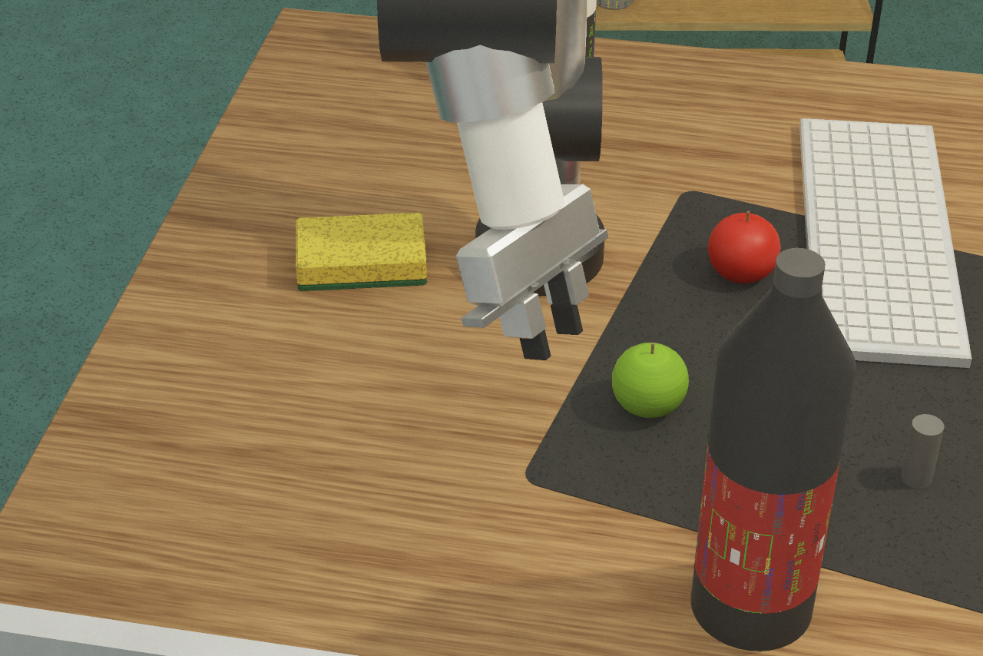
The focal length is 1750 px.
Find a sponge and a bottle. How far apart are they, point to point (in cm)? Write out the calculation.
Sponge: pixel (360, 252), depth ≈ 155.0 cm
Bottle: pixel (772, 462), depth ≈ 112.2 cm
Gap across the image ≈ 33.3 cm
Depth gap = 155.0 - 112.2 = 42.8 cm
Total distance = √(gap across the image² + depth gap²) = √(33.3² + 42.8²) = 54.2 cm
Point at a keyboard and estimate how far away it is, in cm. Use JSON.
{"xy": [884, 240], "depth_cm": 158.3}
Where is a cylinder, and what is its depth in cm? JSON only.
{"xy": [922, 451], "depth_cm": 133.7}
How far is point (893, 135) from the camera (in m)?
1.717
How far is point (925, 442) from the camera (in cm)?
133.1
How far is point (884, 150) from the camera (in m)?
1.696
